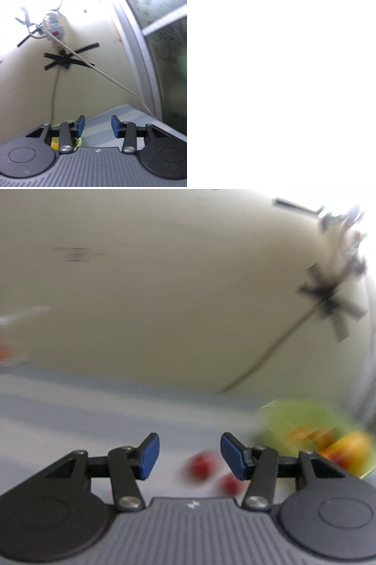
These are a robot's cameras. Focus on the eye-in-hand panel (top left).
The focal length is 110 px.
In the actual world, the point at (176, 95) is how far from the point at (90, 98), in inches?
They're about 13.0 inches apart.
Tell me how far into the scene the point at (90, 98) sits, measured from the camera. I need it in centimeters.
I'd estimate 43.7 centimeters.
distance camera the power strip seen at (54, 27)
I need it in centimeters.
I'd estimate 31.6 centimeters.
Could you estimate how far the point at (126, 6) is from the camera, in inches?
Approximately 12.5 inches.
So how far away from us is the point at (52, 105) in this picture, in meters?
That's 0.421 meters.
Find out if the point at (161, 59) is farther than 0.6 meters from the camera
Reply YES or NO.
NO
